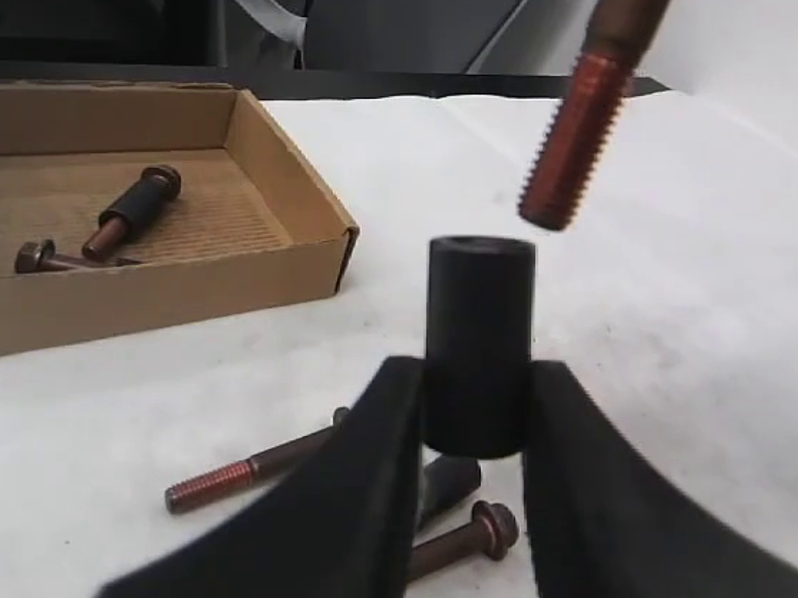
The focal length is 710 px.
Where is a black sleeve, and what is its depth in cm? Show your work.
Position in the image: (482, 329)
Endpoints: (473, 457), (483, 237)
Apparent size = sqrt((483 - 473)^2 + (457 - 237)^2) = 220 px
True size: about 3.5 cm
Distance = focal length * true size / apparent size = 710 * 3.5 / 220 = 11.3 cm
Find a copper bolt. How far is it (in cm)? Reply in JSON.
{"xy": [590, 101], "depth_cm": 9.9}
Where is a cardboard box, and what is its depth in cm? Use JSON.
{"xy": [287, 187], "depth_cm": 38.2}
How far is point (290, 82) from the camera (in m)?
0.572
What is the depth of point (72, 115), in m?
0.382
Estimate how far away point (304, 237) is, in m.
0.367
